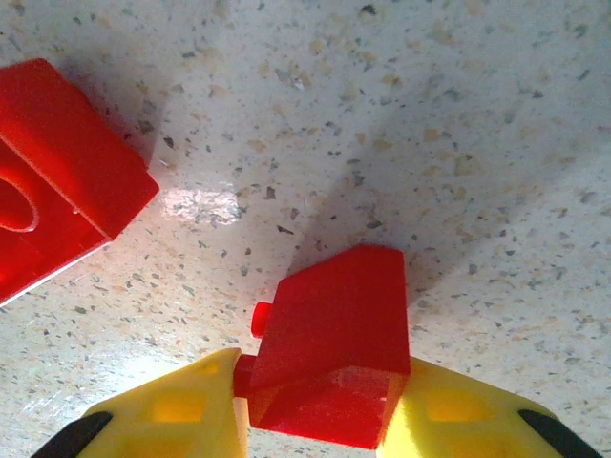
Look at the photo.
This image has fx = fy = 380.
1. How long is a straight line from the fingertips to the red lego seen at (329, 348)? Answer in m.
approx. 0.024 m
